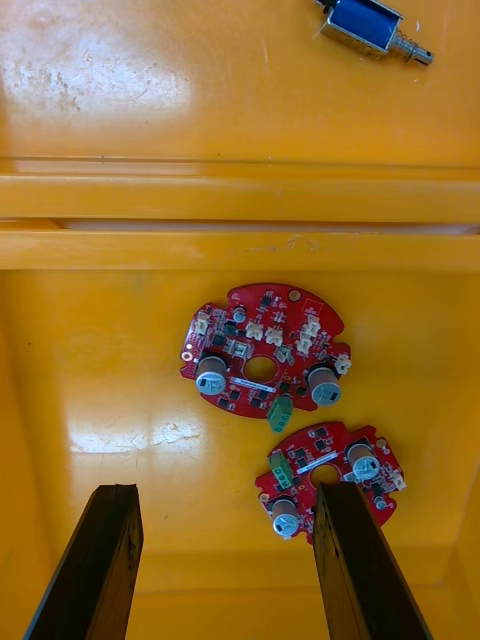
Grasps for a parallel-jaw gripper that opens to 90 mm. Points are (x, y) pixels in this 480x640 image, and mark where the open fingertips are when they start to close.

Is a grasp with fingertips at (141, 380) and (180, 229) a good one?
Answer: No

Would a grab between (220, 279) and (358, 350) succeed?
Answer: Yes

